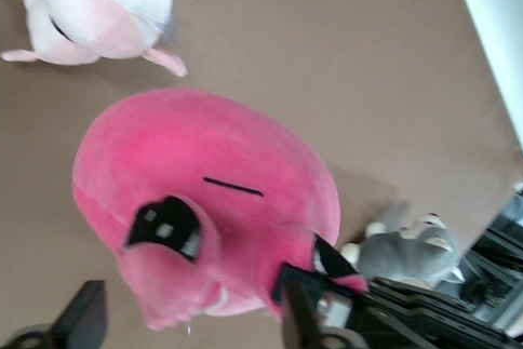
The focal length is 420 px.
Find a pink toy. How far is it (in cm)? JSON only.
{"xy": [205, 196], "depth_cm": 24.4}
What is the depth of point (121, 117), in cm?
27.4
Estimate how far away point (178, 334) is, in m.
0.725
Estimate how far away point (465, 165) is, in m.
0.905
